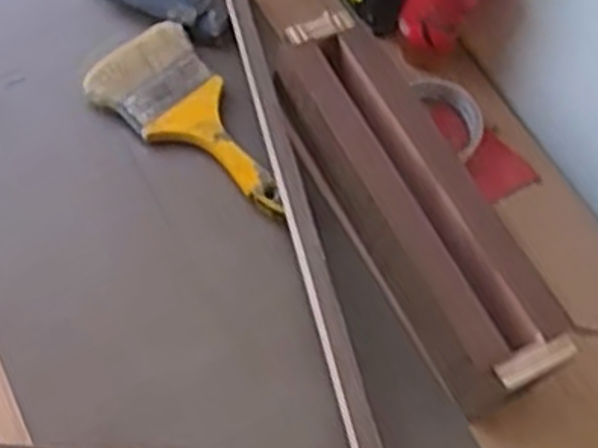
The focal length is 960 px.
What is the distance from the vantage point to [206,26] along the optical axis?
0.905m

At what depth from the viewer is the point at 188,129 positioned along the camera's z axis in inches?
33.56

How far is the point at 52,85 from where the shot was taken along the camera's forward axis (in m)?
0.865

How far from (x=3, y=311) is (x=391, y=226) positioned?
0.327 metres

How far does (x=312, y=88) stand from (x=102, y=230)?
8.61 inches

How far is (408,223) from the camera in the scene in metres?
0.805

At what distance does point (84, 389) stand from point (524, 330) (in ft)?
1.124

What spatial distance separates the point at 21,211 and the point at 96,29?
19.9 centimetres

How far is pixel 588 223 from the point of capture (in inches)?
35.32

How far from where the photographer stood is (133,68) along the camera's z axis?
0.868 meters

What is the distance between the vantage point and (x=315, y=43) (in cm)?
82.0

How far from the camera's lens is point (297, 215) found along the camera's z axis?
2.743 ft

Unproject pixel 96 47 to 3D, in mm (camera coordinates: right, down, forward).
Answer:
(-193, -167, 886)

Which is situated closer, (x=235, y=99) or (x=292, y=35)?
(x=292, y=35)

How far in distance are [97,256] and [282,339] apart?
0.170 m

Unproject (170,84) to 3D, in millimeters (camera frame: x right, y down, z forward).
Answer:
(-118, -129, 868)

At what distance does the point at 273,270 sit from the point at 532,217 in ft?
0.815

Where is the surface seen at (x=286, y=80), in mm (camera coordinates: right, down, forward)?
(-10, -125, 828)

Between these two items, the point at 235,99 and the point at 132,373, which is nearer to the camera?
the point at 132,373

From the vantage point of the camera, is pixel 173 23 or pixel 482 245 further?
pixel 173 23

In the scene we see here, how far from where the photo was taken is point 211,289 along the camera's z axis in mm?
806
